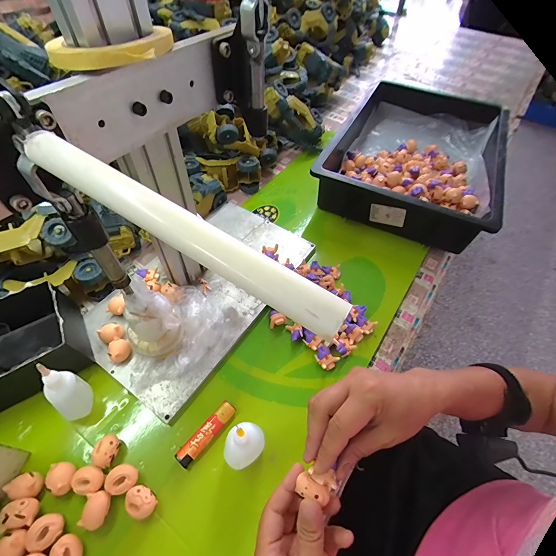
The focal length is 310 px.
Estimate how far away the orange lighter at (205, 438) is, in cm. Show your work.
Endpoints: (233, 406), (179, 463)
Actual size ≈ 9.3 cm
Size in the image = √((233 − 179)² + (463 − 406)²) = 79 px
Depth = focal length × actual size / size in the image = 310 × 9.3 / 79 = 36.5 cm
